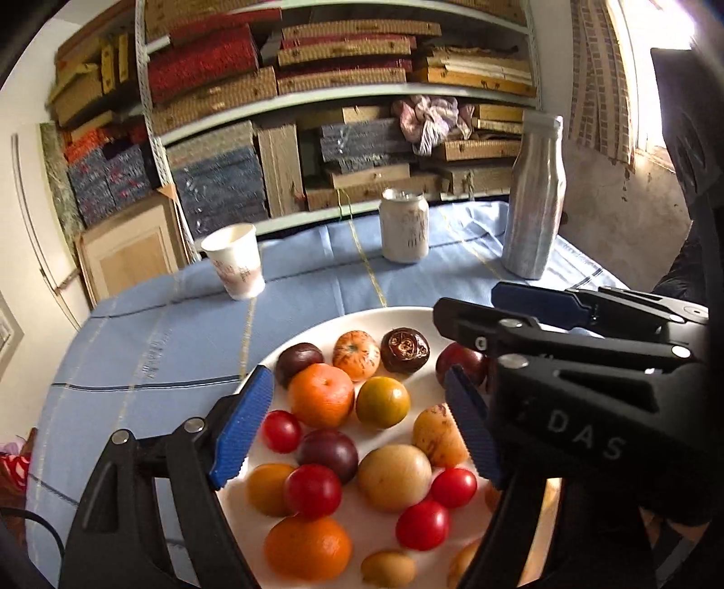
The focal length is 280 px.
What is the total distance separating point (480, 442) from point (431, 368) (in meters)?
0.153

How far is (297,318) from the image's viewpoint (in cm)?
30.4

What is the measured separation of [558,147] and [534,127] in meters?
0.036

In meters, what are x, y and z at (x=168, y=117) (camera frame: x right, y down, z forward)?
(-0.753, -0.720, 0.734)

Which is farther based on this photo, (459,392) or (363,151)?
(363,151)

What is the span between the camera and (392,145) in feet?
3.501

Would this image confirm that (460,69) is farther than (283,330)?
Yes

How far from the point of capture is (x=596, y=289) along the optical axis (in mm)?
266

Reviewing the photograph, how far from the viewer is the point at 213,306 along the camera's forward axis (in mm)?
338

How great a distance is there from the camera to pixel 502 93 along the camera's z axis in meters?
0.937

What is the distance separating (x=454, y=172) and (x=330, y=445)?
1225 millimetres

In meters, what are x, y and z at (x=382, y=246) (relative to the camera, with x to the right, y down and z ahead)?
(0.033, -0.071, 0.371)

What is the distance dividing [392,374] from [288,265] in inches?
9.56

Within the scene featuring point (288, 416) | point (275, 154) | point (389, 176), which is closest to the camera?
point (288, 416)

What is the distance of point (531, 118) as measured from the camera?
0.211 metres

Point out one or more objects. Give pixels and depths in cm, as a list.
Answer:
- fruits (382, 401): 16.8 cm

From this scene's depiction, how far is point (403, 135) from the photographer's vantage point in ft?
3.459

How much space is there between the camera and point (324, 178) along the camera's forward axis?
1193 mm
